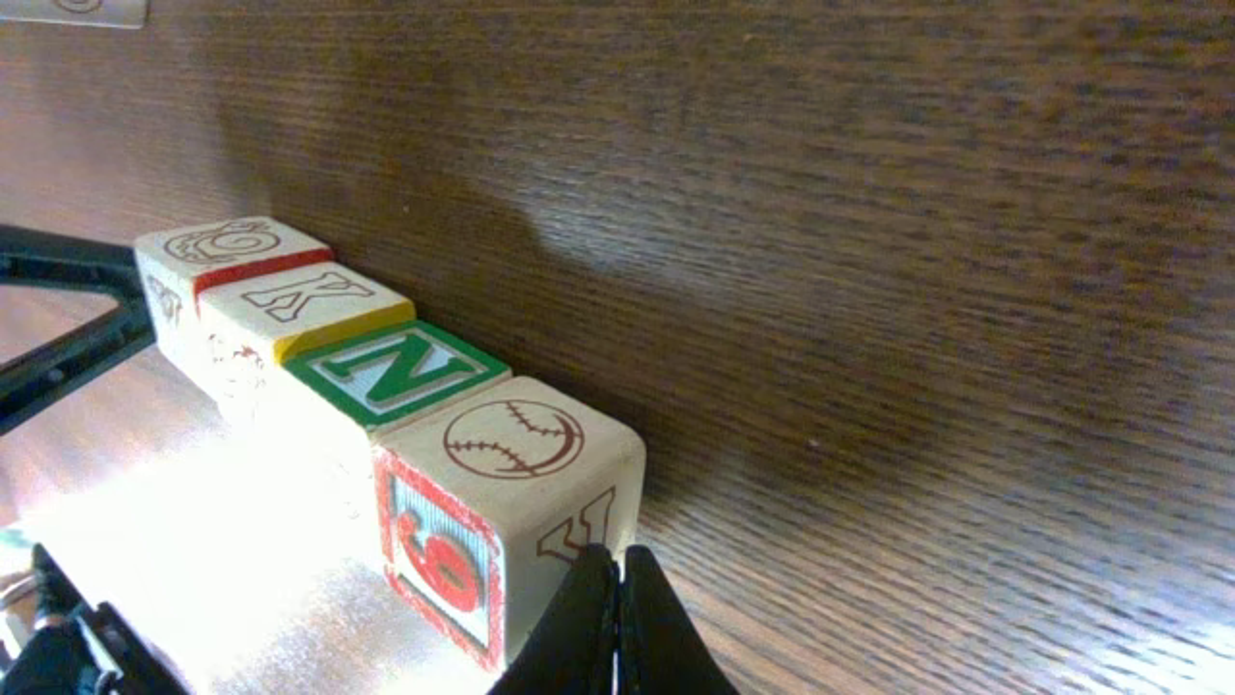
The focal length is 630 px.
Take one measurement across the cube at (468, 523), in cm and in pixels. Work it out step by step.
True span ≈ 4.2 cm
Edges: (398, 593), (588, 406)
Span in pixels = sqrt((588 - 398)^2 + (593 - 406)^2) = 267 px
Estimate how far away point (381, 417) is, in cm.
9.6
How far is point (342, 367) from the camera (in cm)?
10.8
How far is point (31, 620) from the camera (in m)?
1.604
